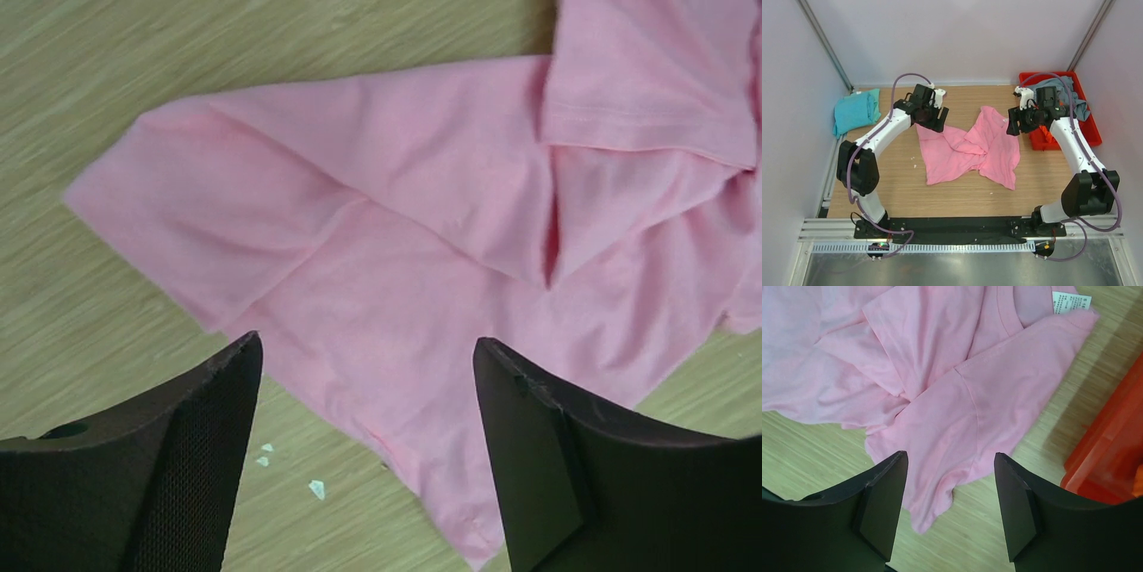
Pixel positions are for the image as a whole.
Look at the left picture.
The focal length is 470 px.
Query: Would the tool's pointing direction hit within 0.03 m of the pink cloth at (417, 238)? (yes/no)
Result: No.
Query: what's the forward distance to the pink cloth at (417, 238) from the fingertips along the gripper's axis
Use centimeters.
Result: 11.5 cm more.
